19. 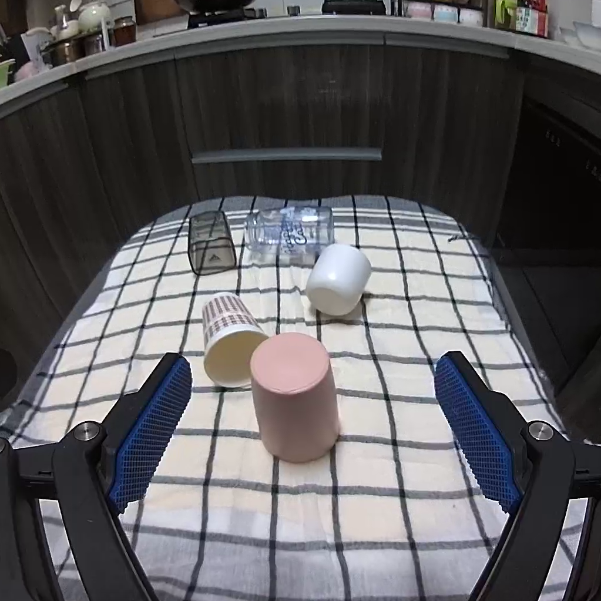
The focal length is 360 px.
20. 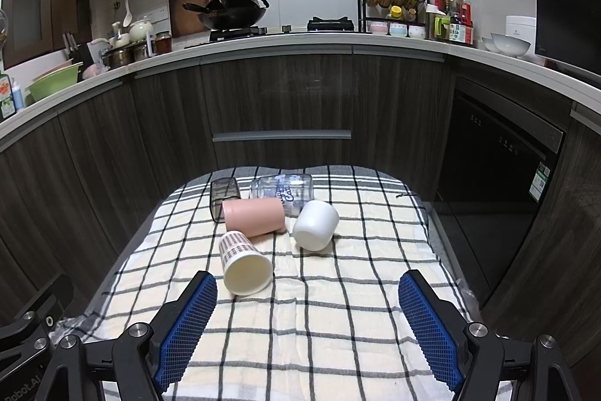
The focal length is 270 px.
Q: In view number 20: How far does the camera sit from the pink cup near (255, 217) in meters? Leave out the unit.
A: 0.460
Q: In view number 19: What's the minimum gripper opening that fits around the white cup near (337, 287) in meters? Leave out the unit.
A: 0.065
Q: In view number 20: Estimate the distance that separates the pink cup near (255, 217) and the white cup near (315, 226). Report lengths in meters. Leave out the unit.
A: 0.109
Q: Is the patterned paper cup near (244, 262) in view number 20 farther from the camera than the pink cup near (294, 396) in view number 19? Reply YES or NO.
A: YES
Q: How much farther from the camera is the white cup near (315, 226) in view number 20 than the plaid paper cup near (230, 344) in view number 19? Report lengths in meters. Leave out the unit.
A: 0.100
